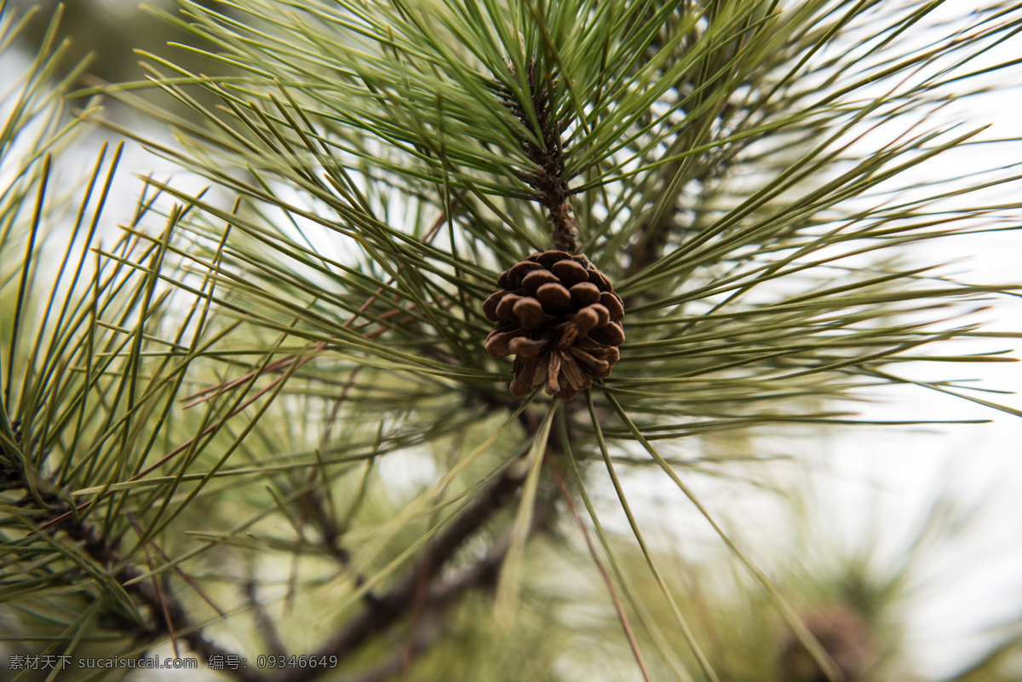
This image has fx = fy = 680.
Input: What's the camera's distance to pixel (564, 327)?
Output: 21.5 centimetres.
Input: Let me know the depth of the pine cone at (555, 323).
Output: 22.1 centimetres.
Input: Compute the norm of the vector from the pine cone at (555, 323) to the brown twig at (546, 154).
Output: 5.5 centimetres.
Input: What depth does the camera see the brown twig at (546, 154) at?
Output: 22.2 centimetres.
Input: What's the distance to pixel (594, 362) from the camera position?
Output: 22.1 centimetres.
Input: What is the direct line distance between pixel (564, 327) and pixel (594, 362)?
Output: 1.6 centimetres.
Input: How far is pixel (577, 372) from pixel (577, 43)?
Output: 10.2 centimetres.
